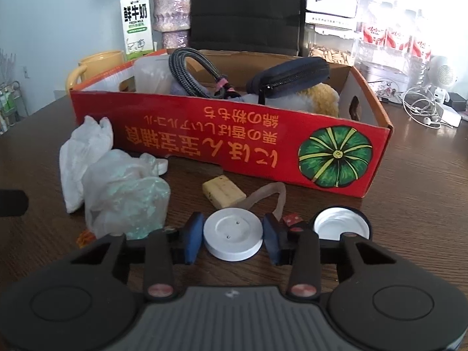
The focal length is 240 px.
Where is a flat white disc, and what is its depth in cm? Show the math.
Pixel: (232, 235)
Edge pixels: (233, 207), (233, 261)
Apparent size = 261 - 207 = 54 px
Actual size ~ 3.3 cm
Depth = focal length * actual size / apparent size = 240 * 3.3 / 54 = 14.7 cm
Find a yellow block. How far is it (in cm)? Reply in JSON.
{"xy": [223, 191], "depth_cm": 18.6}
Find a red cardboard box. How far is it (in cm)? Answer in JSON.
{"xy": [199, 134], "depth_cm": 20.7}
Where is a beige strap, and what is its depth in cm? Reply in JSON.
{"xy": [279, 188], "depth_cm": 19.8}
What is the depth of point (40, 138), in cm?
28.8
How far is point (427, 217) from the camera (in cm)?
17.1
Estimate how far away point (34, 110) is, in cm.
124.5
